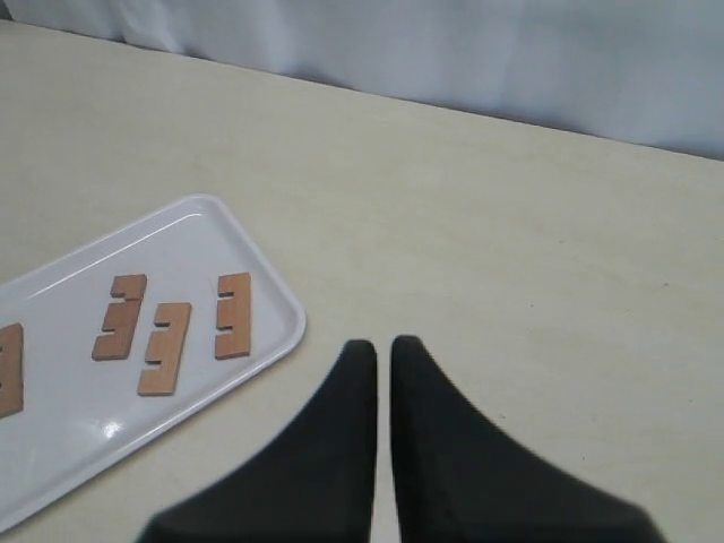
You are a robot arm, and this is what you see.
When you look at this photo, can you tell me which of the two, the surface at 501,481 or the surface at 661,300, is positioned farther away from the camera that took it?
My answer is the surface at 661,300.
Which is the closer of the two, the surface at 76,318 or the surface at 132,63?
The nearer one is the surface at 76,318.
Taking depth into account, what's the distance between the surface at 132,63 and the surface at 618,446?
The distance is about 65.4 cm.
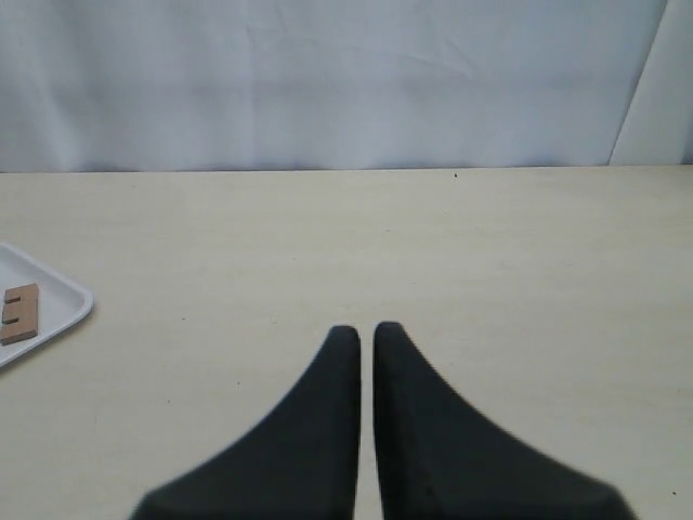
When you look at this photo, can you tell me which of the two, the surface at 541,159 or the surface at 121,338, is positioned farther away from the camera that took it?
My answer is the surface at 541,159.
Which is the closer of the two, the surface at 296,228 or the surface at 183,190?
The nearer one is the surface at 296,228.
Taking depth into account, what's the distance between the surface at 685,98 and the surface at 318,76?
The distance is about 44.8 cm.
